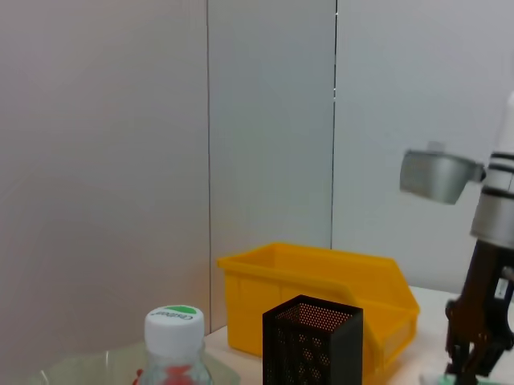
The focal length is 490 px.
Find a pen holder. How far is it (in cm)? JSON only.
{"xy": [312, 345], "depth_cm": 42.8}
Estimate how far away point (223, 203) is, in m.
0.692
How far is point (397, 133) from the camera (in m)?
0.935
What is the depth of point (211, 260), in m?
0.679
